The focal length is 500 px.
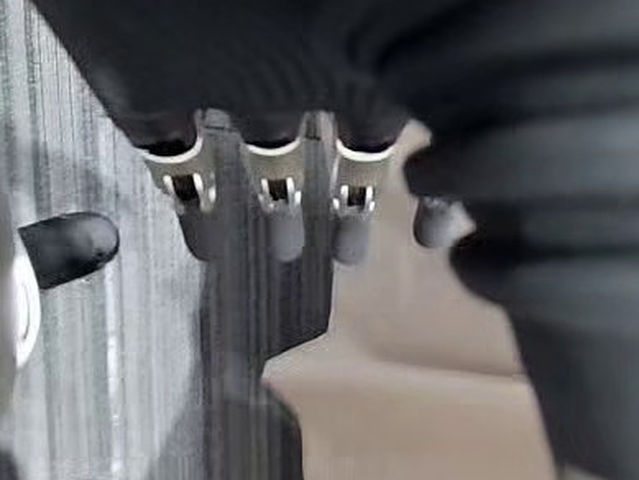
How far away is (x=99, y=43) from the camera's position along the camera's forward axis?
0.266 ft

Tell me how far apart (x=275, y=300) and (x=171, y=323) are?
0.132 meters

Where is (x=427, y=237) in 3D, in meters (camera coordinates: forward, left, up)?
(0.166, -0.036, 0.000)

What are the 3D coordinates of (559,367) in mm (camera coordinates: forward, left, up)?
(69, -34, -18)

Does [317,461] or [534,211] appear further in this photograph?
[317,461]

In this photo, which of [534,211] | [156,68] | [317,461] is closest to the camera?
[534,211]

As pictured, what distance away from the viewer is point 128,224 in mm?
573

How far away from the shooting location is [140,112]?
0.099 meters

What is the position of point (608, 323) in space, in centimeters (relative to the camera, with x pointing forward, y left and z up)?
(6.1, -3.5, -1.0)

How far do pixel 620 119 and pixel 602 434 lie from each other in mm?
44

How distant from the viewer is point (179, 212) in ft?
0.491

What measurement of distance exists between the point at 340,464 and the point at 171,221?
335 millimetres

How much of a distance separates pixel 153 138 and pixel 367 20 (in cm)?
7.2

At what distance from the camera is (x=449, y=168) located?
0.224 ft

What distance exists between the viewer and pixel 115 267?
0.569 meters

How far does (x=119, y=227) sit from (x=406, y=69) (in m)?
0.558

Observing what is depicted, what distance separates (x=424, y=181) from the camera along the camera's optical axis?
7.4cm

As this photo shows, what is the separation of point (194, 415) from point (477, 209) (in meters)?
0.604

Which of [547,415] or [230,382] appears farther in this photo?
[230,382]

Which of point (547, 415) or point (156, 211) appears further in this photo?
point (156, 211)

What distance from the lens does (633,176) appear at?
2.16 inches

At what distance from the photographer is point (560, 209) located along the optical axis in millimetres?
61

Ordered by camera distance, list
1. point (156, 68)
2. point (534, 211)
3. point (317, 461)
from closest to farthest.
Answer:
point (534, 211) → point (156, 68) → point (317, 461)
